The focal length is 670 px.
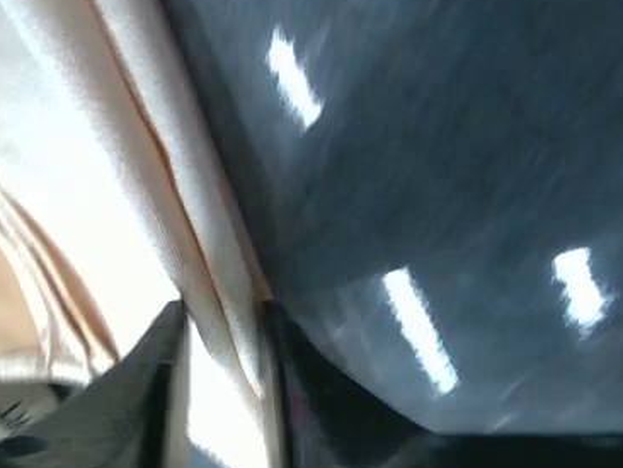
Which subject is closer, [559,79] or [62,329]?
[559,79]

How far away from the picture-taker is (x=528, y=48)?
87 millimetres

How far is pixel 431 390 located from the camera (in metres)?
0.15

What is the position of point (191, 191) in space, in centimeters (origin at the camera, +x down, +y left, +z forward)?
(-0.8, 2.3, 12.8)

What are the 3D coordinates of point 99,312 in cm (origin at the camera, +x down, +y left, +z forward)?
(2.3, 6.3, 19.4)

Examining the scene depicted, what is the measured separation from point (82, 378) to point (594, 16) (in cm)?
20.0

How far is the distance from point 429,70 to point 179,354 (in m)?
0.06

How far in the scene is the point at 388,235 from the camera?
0.12 m

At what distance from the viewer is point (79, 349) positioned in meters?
0.21

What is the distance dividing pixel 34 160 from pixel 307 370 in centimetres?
9.3

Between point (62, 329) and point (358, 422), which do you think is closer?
point (358, 422)

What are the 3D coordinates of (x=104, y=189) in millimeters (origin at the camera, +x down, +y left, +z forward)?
(-10, 48, 150)

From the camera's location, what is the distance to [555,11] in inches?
3.23

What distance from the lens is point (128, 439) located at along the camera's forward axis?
0.243 feet

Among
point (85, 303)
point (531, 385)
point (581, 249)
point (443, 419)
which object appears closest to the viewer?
point (581, 249)

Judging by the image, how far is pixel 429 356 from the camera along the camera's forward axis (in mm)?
144

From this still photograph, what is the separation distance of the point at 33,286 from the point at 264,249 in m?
0.09

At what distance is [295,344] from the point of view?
11.5 centimetres

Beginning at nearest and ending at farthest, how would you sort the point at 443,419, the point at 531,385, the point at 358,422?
1. the point at 358,422
2. the point at 531,385
3. the point at 443,419

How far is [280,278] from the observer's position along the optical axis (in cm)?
15.0

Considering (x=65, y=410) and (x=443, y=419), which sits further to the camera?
(x=443, y=419)

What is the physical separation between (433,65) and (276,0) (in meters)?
0.03

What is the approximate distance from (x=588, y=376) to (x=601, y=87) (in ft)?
0.20
